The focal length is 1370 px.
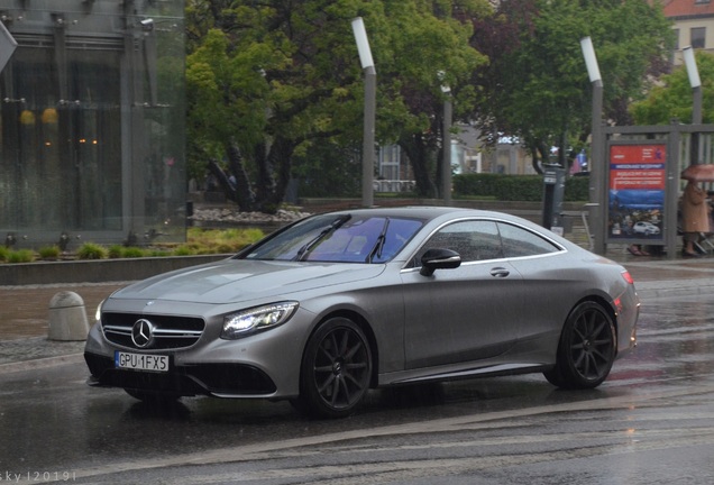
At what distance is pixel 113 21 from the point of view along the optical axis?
82.9 feet

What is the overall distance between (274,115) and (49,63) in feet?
61.3

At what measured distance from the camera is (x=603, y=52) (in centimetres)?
5825

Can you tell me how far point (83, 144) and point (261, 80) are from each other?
1422cm

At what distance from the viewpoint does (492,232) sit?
10.5 metres

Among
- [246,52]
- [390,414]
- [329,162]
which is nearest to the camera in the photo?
[390,414]

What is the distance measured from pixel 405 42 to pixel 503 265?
1209 inches

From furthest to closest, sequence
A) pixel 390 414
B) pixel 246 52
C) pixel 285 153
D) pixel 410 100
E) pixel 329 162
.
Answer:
pixel 329 162 → pixel 410 100 → pixel 285 153 → pixel 246 52 → pixel 390 414

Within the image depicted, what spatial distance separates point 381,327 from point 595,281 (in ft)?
7.68

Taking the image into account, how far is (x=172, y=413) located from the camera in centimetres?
932

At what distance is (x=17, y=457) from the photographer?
7.72m

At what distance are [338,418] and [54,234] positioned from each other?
1643 centimetres

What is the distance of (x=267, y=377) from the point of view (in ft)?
28.1

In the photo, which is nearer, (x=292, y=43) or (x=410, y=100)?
(x=292, y=43)

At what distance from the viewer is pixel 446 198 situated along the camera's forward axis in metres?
33.6

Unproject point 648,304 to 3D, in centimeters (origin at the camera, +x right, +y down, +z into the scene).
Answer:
(415, 89, 1953)

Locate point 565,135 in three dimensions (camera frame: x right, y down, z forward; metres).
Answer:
(9.37, -4.83, 61.78)

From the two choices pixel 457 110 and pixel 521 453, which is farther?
pixel 457 110

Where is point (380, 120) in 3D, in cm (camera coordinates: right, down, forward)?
(73, -384, 4331)

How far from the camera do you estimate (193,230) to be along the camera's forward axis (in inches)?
1119

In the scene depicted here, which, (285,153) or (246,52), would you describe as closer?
(246,52)

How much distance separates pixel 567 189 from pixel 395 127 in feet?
62.9

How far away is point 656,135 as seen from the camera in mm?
28734
